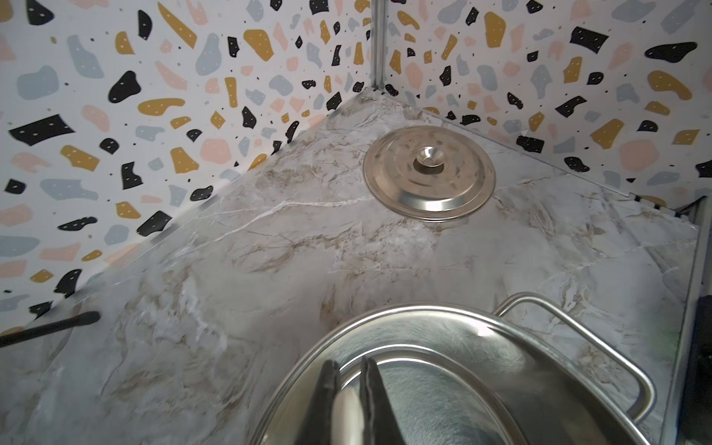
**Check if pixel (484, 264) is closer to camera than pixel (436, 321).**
no

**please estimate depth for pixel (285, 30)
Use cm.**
47.5 cm

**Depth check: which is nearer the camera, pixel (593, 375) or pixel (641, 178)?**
pixel (593, 375)

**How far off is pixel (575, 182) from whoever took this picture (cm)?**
47.4 cm

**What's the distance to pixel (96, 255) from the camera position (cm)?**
42.7 cm

